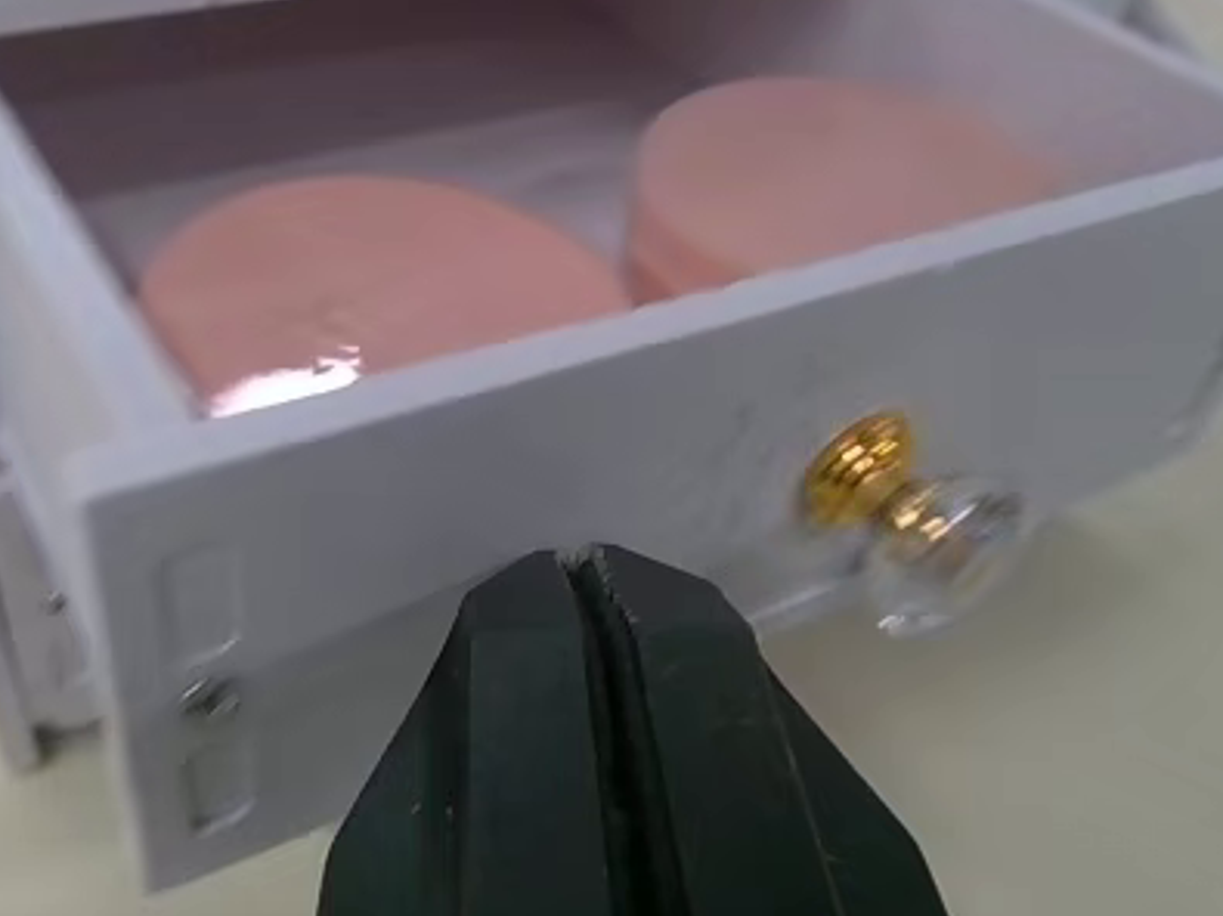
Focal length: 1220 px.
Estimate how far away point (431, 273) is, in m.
0.130
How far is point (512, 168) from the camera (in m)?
0.187
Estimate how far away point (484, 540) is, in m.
0.097
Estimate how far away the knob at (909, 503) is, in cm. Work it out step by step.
Physical size ~ 2.1 cm
Endpoints: (858, 424), (975, 603)
Size in pixels = sqrt((975 - 858)**2 + (603 - 424)**2) = 214 px
Distance from the camera = focal length * physical size / size in pixels = 1220 * 2.1 / 214 = 12.0 cm
